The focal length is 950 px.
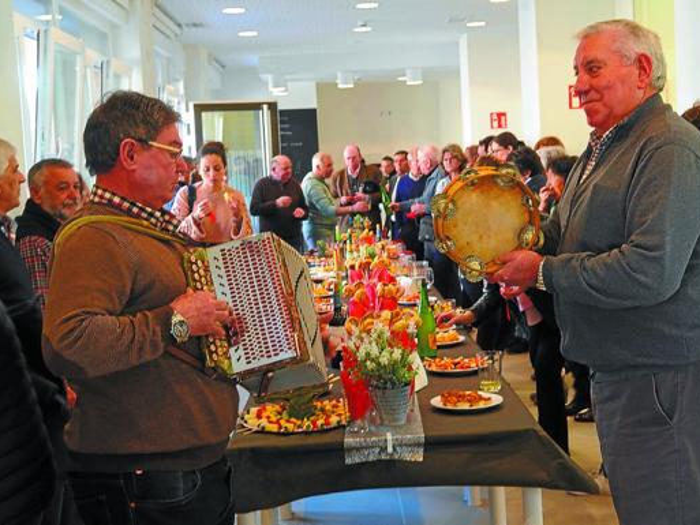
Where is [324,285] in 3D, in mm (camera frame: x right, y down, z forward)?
(-158, 141, 5816)

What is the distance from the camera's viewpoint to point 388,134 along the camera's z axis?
22.1 metres

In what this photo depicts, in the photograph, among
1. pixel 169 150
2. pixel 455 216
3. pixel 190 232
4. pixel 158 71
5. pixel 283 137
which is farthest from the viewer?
pixel 283 137

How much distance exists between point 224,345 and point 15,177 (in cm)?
245

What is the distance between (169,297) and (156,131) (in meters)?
0.36

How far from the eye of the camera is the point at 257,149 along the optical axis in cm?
1373

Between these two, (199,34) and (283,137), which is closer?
(199,34)

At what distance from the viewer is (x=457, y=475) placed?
8.51ft

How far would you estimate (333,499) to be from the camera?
434 cm

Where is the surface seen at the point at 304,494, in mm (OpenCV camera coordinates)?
(-123, 635, 2616)

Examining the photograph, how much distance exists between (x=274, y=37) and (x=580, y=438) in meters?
10.1

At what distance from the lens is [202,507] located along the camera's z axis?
6.65 ft

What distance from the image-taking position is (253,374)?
197cm

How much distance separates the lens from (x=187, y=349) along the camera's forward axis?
198 cm

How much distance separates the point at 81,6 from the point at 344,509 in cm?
605

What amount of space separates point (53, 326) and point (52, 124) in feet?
17.9

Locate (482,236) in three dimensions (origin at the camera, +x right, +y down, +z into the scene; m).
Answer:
(0.34, -0.07, 2.44)

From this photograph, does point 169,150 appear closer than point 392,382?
Yes

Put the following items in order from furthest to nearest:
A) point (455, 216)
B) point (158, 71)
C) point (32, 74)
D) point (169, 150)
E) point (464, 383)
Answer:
point (158, 71) > point (32, 74) > point (464, 383) > point (455, 216) > point (169, 150)

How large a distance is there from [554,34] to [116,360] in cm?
784

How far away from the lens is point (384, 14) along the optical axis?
11992 millimetres

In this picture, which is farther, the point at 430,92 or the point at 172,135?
the point at 430,92

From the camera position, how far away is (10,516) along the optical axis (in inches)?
59.9
